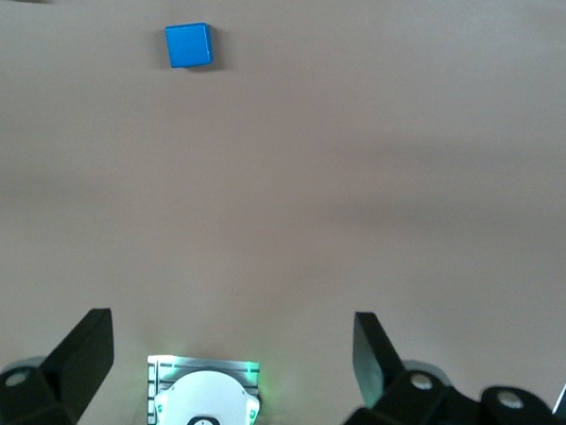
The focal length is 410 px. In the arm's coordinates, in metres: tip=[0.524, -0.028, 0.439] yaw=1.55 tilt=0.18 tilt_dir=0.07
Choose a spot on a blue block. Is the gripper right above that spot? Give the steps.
Blue block: at (190, 45)
Spot straight below the gripper: (248, 122)
Gap right in the image ≈ -0.069 m
Gap up in the image ≈ 0.107 m
Image right, in the arm's axes = (cos(yaw), sin(yaw)) = (cos(1.55), sin(1.55)) = (0.021, 1.000)
Image up, in the arm's axes = (-sin(yaw), cos(yaw)) = (-1.000, 0.021)
Move = gap right × image right + gap up × image up = -0.069 × (0.021, 1.000) + 0.107 × (-1.000, 0.021) = (-0.108, -0.067) m
New position = tip + move = (0.524, -0.028) + (-0.108, -0.067) = (0.416, -0.095) m
Distance to move = √((-0.108)² + (-0.067)²) = 0.127 m
Lined up (within 0.02 m)? 0.127 ≥ 0.02, so no
